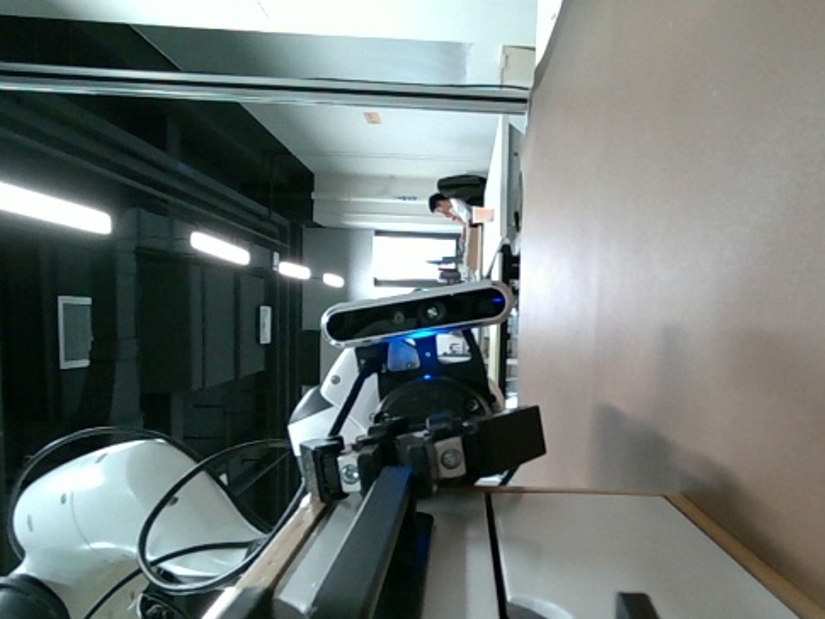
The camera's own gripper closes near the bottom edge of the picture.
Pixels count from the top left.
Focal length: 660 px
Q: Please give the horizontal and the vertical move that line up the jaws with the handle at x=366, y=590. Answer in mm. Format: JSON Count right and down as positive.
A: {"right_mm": -17, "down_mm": -13}
